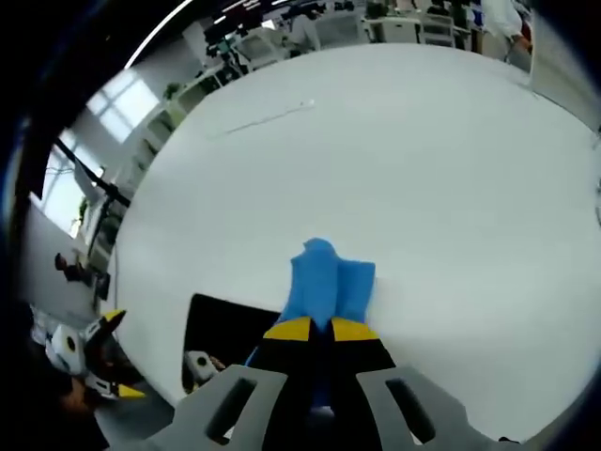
From the lens, the point at x=381, y=291 is about 17.2cm away.
The image puts the point at x=221, y=223 at a depth of 28.1cm.
Relative to the camera, the point at x=254, y=362 sits at a depth of 6.4cm.
